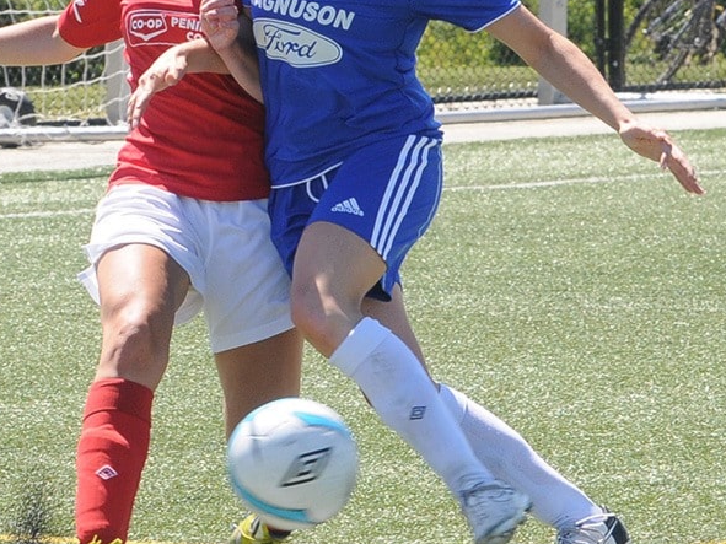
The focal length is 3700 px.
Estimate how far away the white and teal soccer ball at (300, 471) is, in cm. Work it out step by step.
Opposite edges: (226, 463), (358, 463)
Actual size ≈ 27.3 cm
Size in pixels = 358 − 226 = 132 px
Depth = focal length × actual size ÷ size in pixels = 3700 × 27.3 ÷ 132 = 765.2 cm
